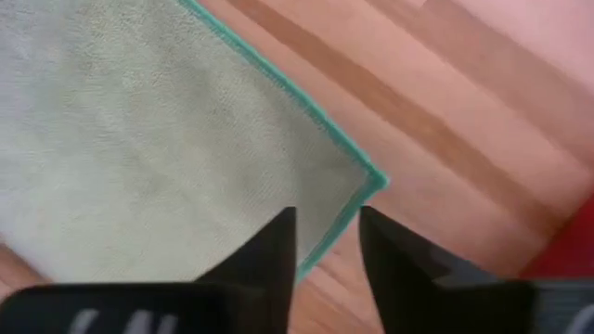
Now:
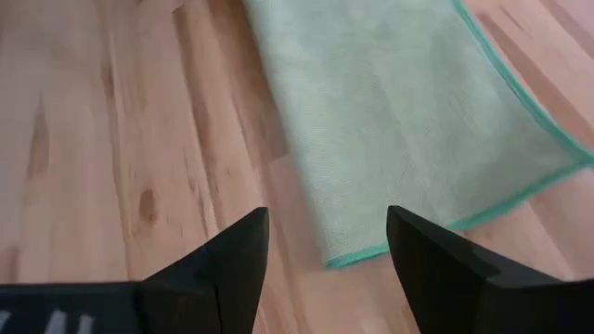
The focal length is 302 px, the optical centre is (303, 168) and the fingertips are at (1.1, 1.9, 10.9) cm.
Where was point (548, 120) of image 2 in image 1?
[328, 122]
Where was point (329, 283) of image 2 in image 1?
out of view
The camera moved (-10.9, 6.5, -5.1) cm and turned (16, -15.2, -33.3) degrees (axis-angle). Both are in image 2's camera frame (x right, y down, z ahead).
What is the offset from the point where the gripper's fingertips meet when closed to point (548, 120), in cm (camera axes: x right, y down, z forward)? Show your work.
Match in image 1: (328, 122)
Lens distortion: small
With the camera's turn undone = (328, 122) rotated by (-16, 15.2, 33.3) degrees = (407, 249)
Shift in x = 407 - 548 = -141 px
Pixels from centre = 407 - 303 = 104 px
Depth = (focal length * move right - pixels from centre * move ahead) / shift = (302 * (-10.9) - 104 * (-5.1)) / (-141) = (-3291.8 - (-530.4)) / (-141) = -2761.4 / (-141) = 19.6 cm
Right of the camera ≈ 16.1 cm
Down from the camera ≈ -3.2 cm
Offset = (right, down, depth) - fingertips = (16.1, -3.2, 19.6) - (1.1, 1.9, 10.9) = (15.0, -5.1, 8.7) cm
Between the fingers? no
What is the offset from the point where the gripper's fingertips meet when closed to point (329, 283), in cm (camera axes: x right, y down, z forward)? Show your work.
Match in image 1: out of view, so can't triangulate
Estimated depth ≈ 22.0 cm
Right of the camera = (x - centre x) * depth / focal length = (329 - 303) * 22.0 / 302 = 1.9 cm
Down from the camera = (y - centre y) * depth / focal length = (283 - 168) * 22.0 / 302 = 8.4 cm
Offset = (right, down, depth) - fingertips = (1.9, 8.4, 22.0) - (1.1, 1.9, 10.9) = (0.8, 6.5, 11.1) cm
Between the fingers? no
